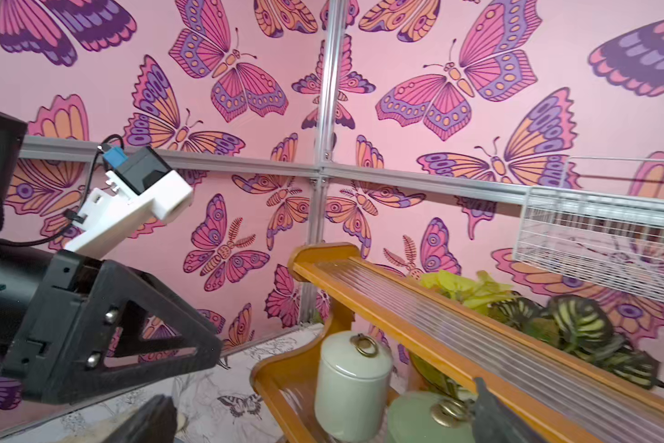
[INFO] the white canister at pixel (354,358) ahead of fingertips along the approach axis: 6.1 inches
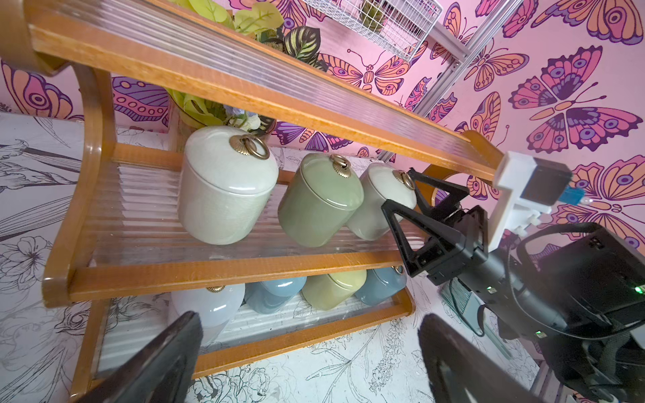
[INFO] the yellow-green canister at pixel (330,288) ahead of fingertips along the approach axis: 7.0 inches
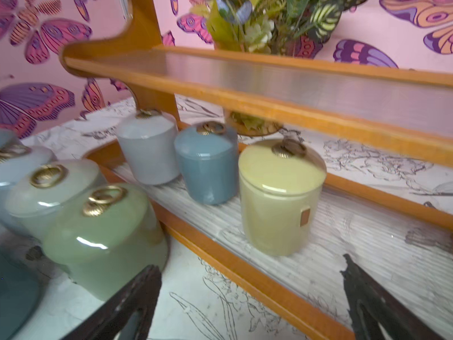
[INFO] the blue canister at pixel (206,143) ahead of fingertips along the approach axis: 5.4 inches
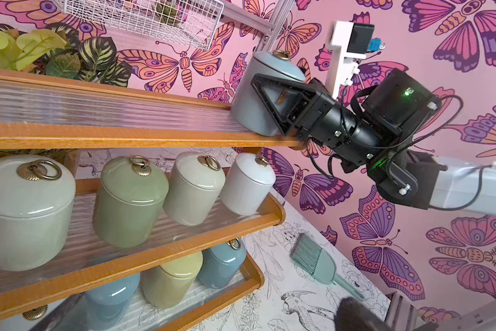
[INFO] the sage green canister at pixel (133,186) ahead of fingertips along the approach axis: 6.5 inches
